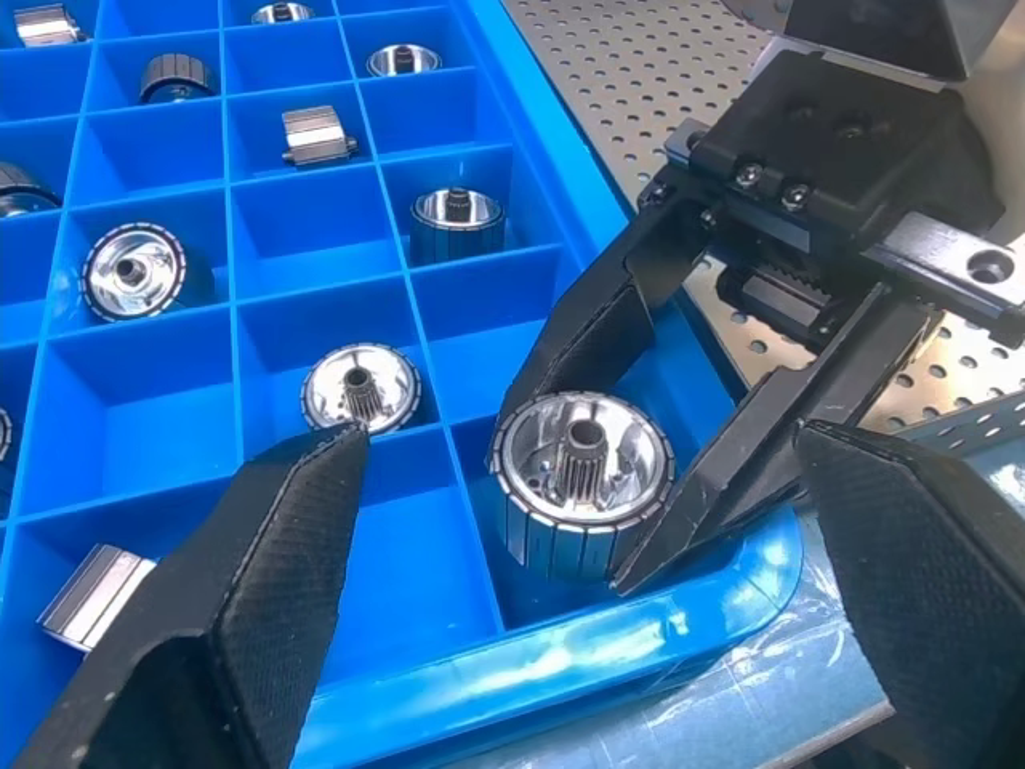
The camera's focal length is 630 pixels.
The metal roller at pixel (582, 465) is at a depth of 0.13 m.
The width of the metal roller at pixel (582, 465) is 0.04 m.
